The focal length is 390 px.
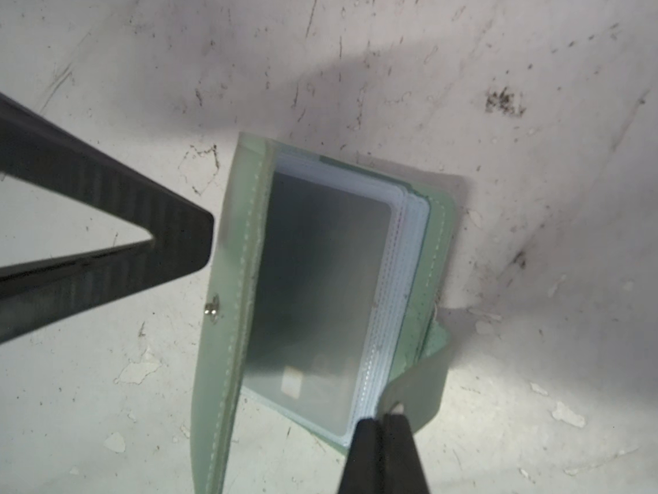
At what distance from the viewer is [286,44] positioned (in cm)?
15.9

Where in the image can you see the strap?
(421, 376)

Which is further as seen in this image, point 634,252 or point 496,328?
point 496,328

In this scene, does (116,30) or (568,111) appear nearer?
(568,111)

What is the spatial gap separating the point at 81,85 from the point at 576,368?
26.7cm

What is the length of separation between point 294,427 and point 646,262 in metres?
0.147

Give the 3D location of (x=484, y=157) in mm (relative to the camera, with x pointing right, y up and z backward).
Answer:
(54, 29, -126)

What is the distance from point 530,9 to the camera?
113 millimetres

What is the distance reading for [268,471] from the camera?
0.189 m

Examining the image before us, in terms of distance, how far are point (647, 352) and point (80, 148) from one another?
0.535 ft

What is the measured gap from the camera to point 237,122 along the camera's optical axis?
176 millimetres

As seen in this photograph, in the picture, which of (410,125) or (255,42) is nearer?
(410,125)

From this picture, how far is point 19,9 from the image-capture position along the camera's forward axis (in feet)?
0.811

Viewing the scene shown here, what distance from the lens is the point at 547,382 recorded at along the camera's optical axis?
4.90 inches

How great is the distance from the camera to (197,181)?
0.626 feet

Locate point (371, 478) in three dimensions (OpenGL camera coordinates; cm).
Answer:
(0.9, -4.0, -7.6)

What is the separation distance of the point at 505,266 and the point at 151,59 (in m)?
0.187

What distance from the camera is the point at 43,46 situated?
240 millimetres
